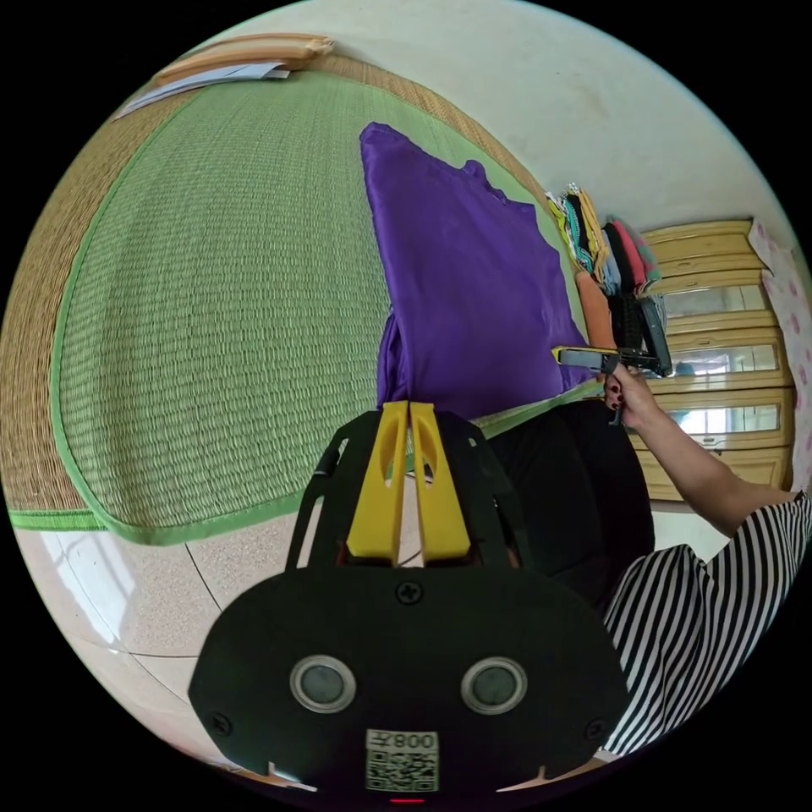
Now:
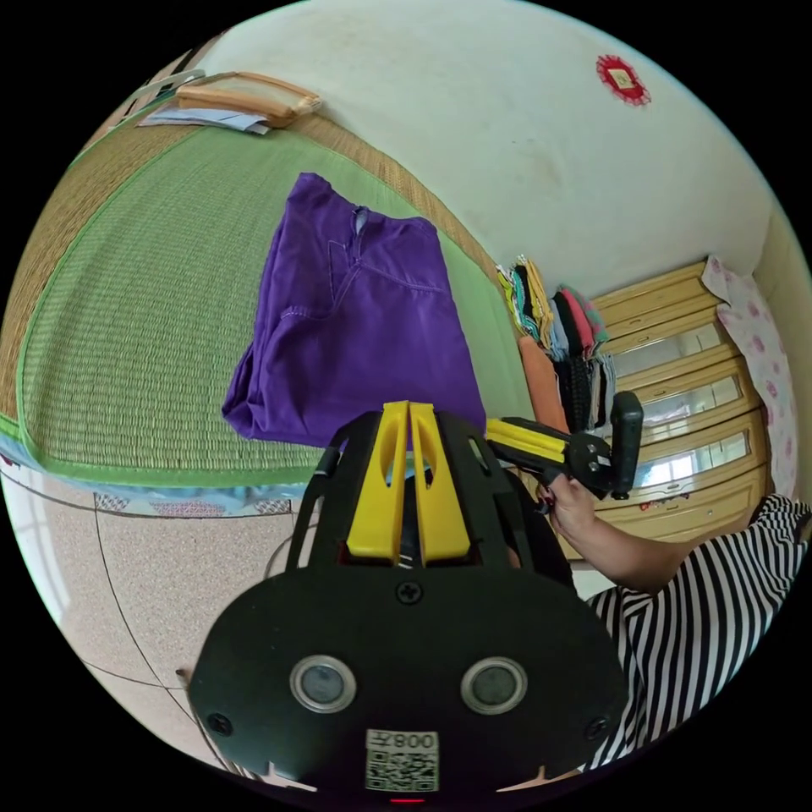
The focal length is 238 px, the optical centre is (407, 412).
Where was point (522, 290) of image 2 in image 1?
[576, 221]
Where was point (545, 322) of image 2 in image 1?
[601, 257]
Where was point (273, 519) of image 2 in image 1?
hidden
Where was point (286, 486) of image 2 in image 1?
hidden
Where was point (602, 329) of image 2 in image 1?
[654, 267]
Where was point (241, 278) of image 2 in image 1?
[341, 244]
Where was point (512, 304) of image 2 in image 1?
[566, 234]
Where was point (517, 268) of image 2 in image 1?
[569, 197]
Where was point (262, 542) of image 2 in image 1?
hidden
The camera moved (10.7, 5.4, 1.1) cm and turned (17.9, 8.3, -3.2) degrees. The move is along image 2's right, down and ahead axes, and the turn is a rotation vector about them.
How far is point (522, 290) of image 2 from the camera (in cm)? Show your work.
In image 1: (576, 221)
Lens distortion: too large to triangulate
Depth by eye ≈ 102.0 cm
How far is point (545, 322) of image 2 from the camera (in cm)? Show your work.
In image 1: (601, 257)
Lens distortion: too large to triangulate
Depth by eye ≈ 100.6 cm
